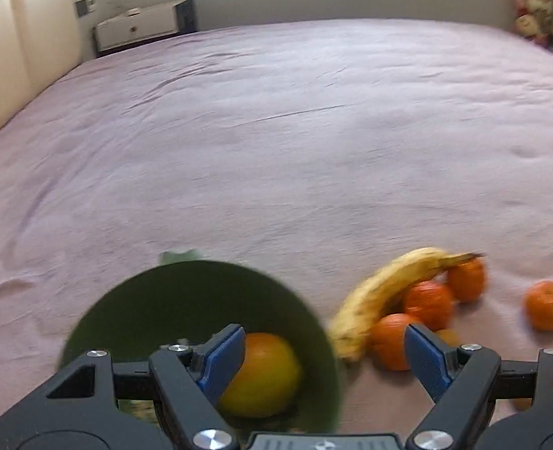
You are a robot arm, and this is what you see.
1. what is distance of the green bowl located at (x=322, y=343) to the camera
It's about 24.0 cm away.
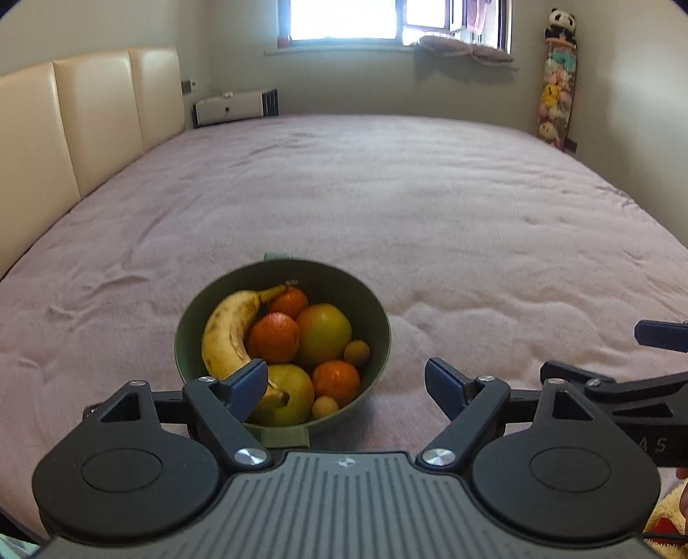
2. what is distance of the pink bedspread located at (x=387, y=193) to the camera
It's about 67.6 cm away.
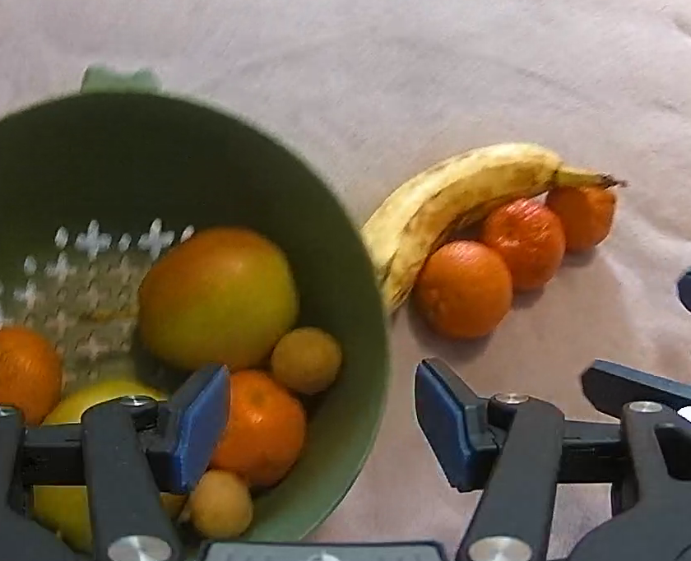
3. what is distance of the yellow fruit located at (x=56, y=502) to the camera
It's about 18.8 cm away.
